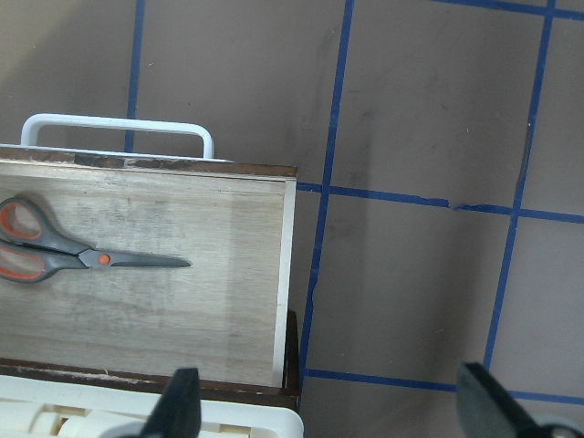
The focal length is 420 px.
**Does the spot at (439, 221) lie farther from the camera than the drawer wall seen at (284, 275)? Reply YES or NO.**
YES

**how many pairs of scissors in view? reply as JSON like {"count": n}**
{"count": 1}

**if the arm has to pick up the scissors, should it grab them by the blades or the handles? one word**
Handles

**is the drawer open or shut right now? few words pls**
Open, pulled out

